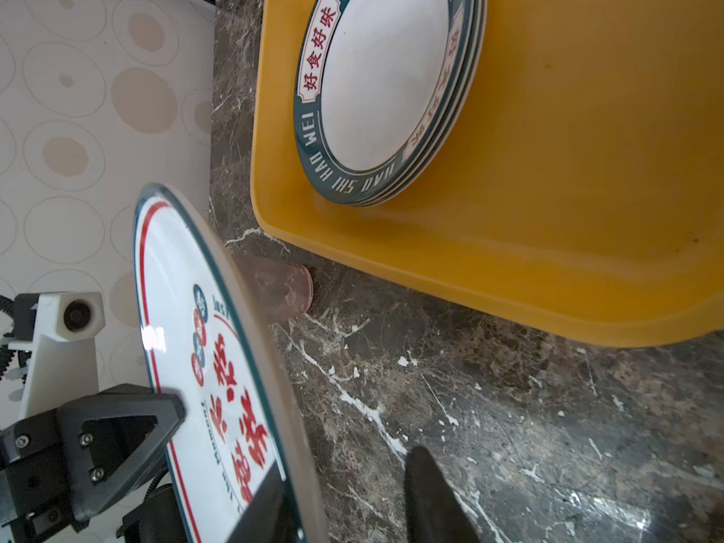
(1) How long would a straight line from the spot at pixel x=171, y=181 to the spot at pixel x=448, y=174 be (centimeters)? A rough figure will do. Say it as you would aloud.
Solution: sixty centimetres
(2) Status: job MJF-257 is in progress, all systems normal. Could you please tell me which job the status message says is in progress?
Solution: The job in progress is MJF-257.
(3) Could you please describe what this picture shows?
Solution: A robot arm holds up a white plate with red writing and a green rim over a dark marbled surface, beside a yellow tray containing a stack of similar plates and near a pinkish see-through cup.
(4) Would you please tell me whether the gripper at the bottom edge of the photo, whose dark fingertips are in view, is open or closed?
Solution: It is open.
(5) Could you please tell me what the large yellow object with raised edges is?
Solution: It is a yellow plastic tray.
